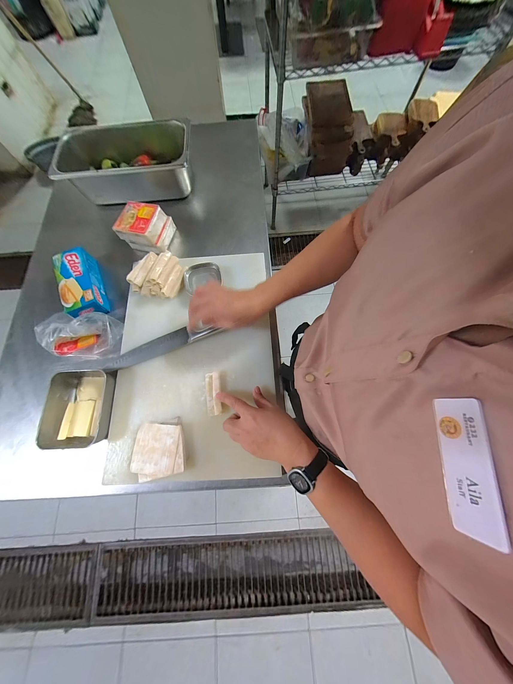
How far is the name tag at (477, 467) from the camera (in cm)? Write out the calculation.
Edge pixels: (454, 398), (486, 546)
Real size ≈ 9.0 cm
Apparent size = √((486 − 454)² + (546 − 398)²) = 151 px
Focal length ≈ 220 px
Depth = focal length × real size ÷ apparent size = 220 × 9.0 ÷ 151 = 13.1 cm
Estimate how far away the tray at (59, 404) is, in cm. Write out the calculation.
Edge pixels: (42, 410), (112, 410)
Real size ≈ 12.9 cm
Apparent size = 112 − 42 = 70 px
Depth = focal length × real size ÷ apparent size = 220 × 12.9 ÷ 70 = 40.5 cm
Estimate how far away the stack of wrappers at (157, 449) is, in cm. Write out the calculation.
Edge pixels: (157, 423), (157, 479)
Real size ≈ 9.8 cm
Apparent size = 479 − 423 = 56 px
Depth = focal length × real size ÷ apparent size = 220 × 9.8 ÷ 56 = 38.5 cm
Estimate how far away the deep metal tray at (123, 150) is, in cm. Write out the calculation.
Edge pixels: (49, 168), (189, 160)
Real size ≈ 36.7 cm
Apparent size = √((189 − 49)² + (168 − 160)²) = 140 px
Depth = focal length × real size ÷ apparent size = 220 × 36.7 ÷ 140 = 57.7 cm
